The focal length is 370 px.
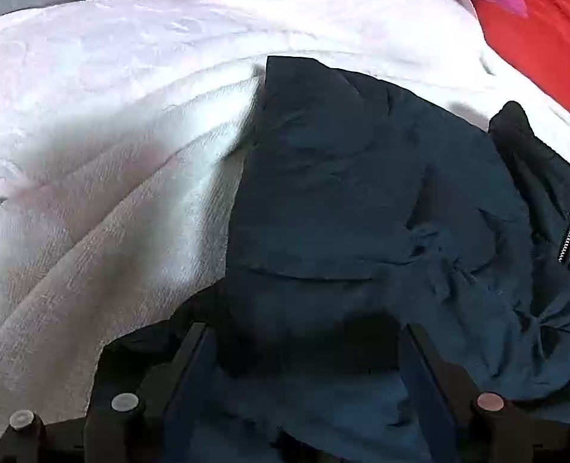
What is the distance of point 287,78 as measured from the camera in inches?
6.86

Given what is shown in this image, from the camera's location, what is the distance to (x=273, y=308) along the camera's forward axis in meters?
0.116

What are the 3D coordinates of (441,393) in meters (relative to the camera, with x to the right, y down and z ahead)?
(0.037, 0.039, 0.077)

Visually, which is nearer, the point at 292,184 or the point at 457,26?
the point at 292,184

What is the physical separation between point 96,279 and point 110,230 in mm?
21

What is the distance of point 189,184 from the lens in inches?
6.68

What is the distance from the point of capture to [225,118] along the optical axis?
0.192m

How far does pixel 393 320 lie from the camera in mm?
118

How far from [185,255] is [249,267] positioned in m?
0.046

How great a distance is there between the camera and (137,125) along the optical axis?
0.179 metres

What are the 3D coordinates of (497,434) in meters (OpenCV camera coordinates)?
(0.045, 0.044, 0.060)

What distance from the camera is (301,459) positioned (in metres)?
0.110

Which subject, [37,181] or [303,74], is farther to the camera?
[303,74]

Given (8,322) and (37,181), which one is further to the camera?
(37,181)

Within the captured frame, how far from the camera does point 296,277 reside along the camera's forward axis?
0.394ft

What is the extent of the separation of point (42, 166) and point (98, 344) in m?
0.095

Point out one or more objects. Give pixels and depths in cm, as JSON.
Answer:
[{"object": "red pillow", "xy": [557, 12], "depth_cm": 45.8}, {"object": "white-pink bedspread", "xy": [24, 137], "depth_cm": 16.0}, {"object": "dark navy padded jacket", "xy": [401, 209], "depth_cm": 14.1}]

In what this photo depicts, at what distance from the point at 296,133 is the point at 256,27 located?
0.603 feet
